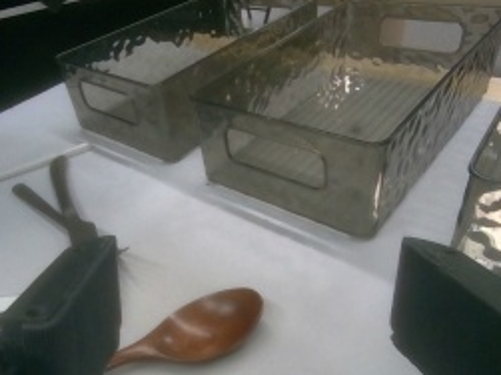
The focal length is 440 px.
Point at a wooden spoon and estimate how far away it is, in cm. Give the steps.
Pixel: (206, 328)
Opposite edges: (177, 312), (194, 361)
Apparent size = sqrt((194 - 177)**2 + (361 - 312)**2) = 52 px
True size ~ 3.0 cm
Depth = focal length * true size / apparent size = 440 * 3.0 / 52 = 25.4 cm
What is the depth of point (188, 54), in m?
0.551
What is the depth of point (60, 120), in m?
0.502
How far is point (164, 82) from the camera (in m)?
0.350
